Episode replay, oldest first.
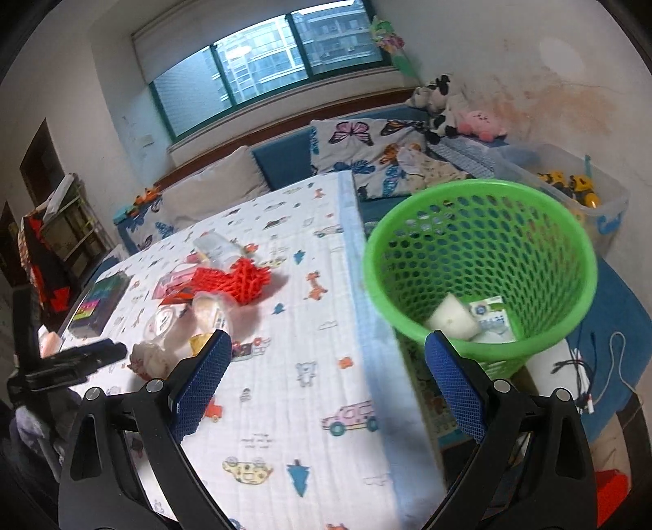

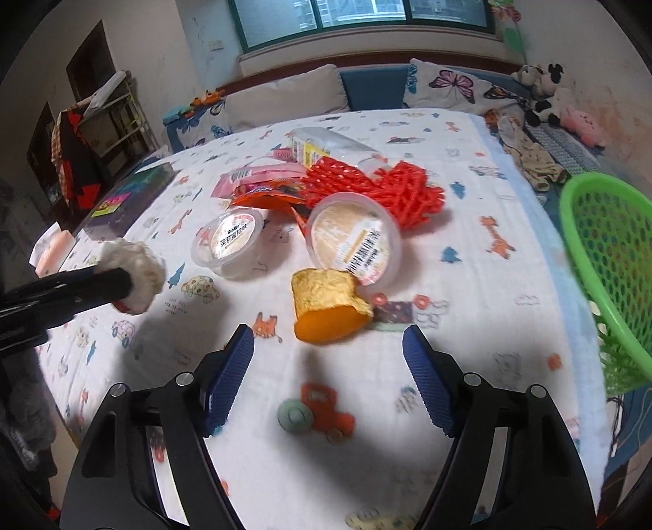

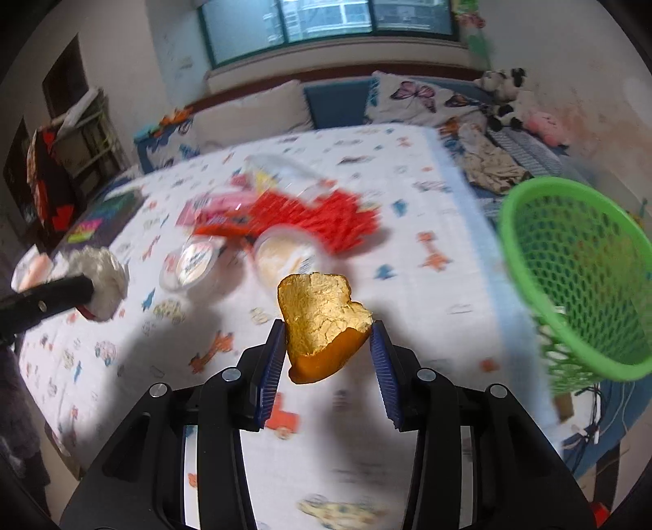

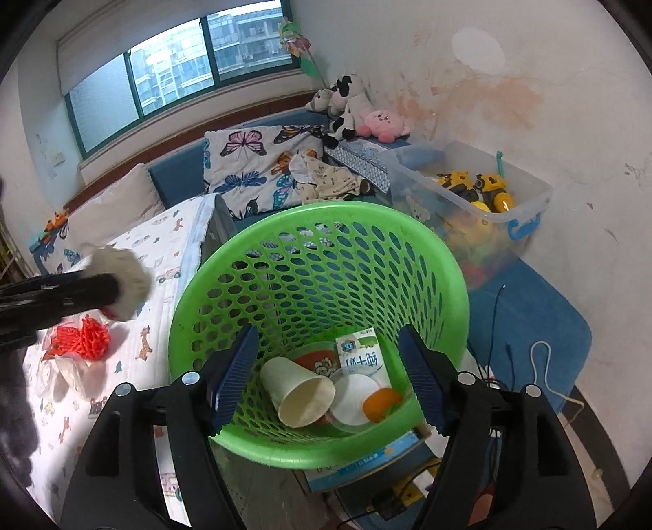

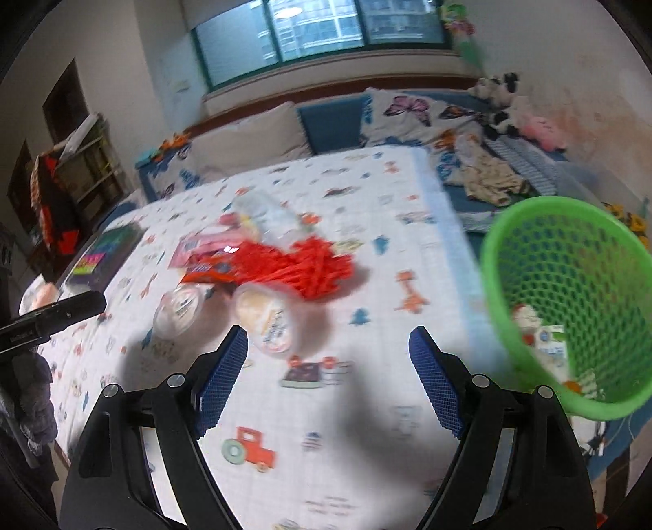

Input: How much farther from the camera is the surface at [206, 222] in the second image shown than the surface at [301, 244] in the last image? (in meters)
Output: 0.045 meters.
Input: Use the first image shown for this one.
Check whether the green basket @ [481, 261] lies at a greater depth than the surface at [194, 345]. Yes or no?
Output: Yes.
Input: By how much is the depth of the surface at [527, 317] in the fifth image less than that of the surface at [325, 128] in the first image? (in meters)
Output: 0.838 meters.
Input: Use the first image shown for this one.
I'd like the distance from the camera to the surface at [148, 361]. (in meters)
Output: 0.228 meters.
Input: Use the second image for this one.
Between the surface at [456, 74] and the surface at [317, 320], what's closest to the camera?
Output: The surface at [317, 320].
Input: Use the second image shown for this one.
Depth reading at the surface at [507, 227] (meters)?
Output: 0.184 meters.
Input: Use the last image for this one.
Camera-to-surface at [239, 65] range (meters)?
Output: 1.506 meters.
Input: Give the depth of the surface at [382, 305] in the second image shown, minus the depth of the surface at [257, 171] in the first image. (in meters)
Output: -1.052 meters.
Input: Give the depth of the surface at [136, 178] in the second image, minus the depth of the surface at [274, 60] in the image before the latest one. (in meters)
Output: -1.066 meters.
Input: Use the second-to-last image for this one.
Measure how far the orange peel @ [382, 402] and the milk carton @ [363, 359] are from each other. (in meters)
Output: 0.083 meters.
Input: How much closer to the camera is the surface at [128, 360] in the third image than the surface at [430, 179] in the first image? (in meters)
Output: 0.776 meters.
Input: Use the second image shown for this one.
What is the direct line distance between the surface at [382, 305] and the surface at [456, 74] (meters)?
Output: 1.167 meters.
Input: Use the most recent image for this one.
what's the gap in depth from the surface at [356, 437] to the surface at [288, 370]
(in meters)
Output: 0.049 meters.
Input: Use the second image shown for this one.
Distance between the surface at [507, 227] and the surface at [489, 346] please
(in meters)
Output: 0.120 meters.
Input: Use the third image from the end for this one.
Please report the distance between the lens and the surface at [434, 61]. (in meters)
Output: 1.268 meters.
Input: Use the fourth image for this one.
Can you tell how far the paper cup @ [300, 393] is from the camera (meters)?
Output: 0.247 meters.
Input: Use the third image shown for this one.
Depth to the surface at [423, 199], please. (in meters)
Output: 0.278 meters.
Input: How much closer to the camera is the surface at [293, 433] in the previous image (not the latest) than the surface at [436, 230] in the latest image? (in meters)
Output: 0.045 meters.
